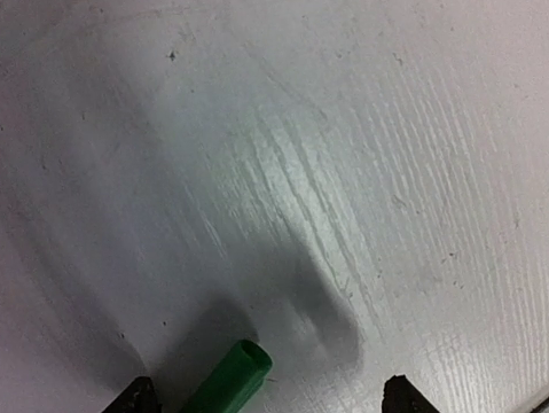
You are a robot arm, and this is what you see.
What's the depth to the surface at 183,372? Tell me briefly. It's 99 millimetres away.
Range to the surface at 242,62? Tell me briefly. Approximately 83 millimetres.
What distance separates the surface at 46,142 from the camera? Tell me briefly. Around 78 millimetres.
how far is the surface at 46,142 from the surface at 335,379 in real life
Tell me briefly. ~102 millimetres
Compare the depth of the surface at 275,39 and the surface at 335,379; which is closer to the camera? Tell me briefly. It looks like the surface at 275,39 is nearer.
